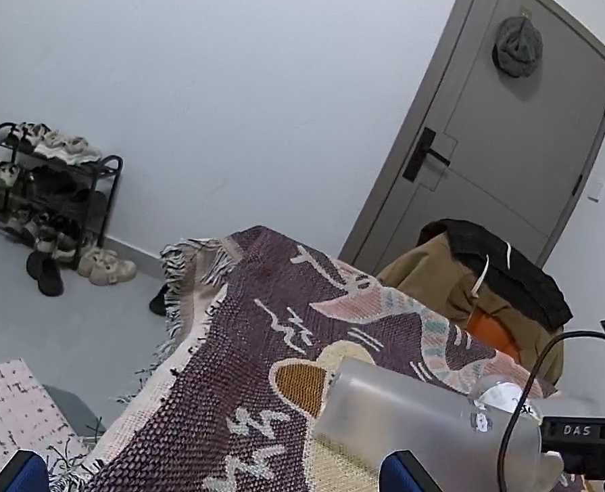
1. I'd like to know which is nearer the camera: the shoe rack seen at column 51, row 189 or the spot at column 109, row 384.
The spot at column 109, row 384
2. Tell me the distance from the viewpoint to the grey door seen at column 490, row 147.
1.66 m
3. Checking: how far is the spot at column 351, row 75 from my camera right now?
1.61 m
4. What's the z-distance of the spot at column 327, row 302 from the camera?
0.47 m
